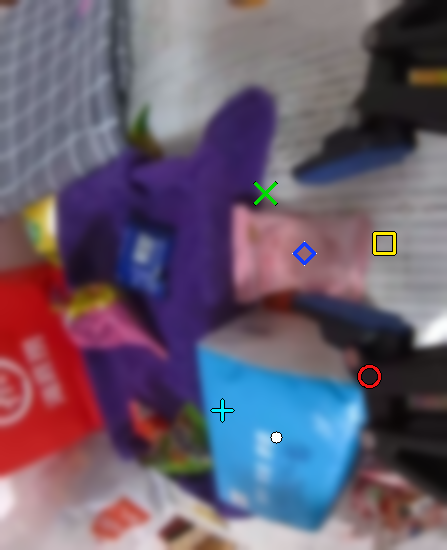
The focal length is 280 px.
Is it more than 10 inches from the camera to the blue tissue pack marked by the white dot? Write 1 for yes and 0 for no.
0

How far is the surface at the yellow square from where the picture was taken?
Around 4.9 inches

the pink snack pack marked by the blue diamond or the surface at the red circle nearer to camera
The surface at the red circle

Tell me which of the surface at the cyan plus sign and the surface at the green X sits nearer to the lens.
The surface at the cyan plus sign

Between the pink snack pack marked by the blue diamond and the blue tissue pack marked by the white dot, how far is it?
Around 3.6 inches

